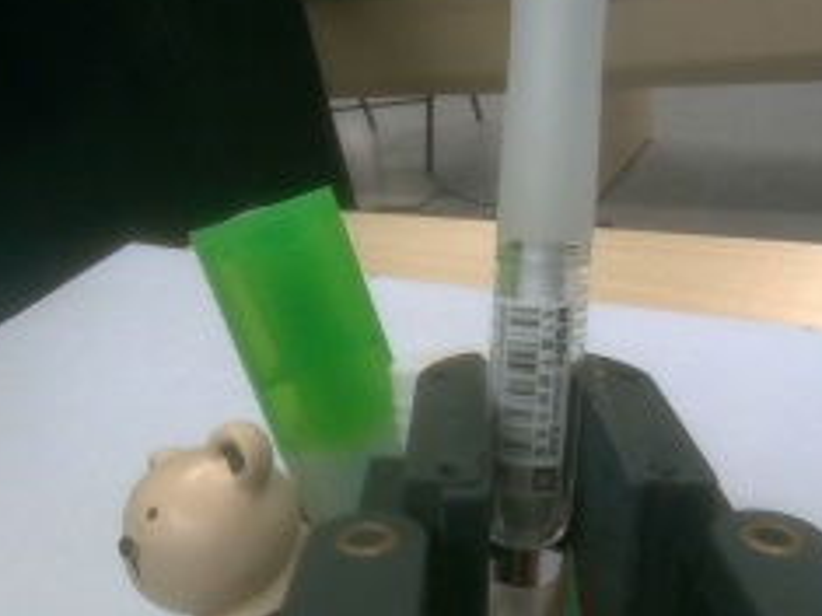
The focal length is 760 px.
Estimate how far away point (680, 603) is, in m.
0.077
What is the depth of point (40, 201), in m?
0.829
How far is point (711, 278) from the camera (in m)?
0.343
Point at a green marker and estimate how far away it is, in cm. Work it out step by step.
Location: (278, 260)
Opposite edges: (250, 379), (382, 331)
Size in pixels = √((382 − 250)² + (379 − 331)²) = 140 px
Physical size ≈ 2.3 cm
Distance from the camera = focal length × physical size ÷ size in pixels = 760 × 2.3 ÷ 140 = 12.5 cm
